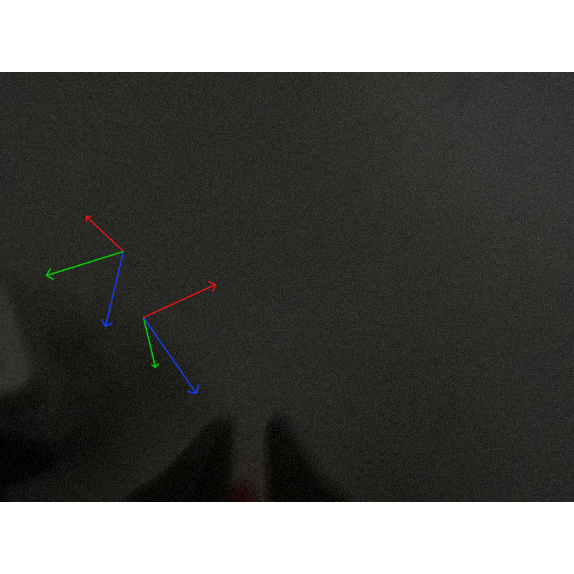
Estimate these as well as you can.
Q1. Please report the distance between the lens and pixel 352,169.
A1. 12.3 in

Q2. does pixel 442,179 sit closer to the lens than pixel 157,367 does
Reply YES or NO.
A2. YES

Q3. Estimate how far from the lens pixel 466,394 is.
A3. 11.5 in

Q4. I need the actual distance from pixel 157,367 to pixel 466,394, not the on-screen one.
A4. 6.4 in

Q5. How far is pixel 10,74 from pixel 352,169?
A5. 8.3 in

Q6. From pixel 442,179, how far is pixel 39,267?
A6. 9.0 in

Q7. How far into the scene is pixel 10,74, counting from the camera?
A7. 14.8 in

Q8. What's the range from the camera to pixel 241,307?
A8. 12.9 in

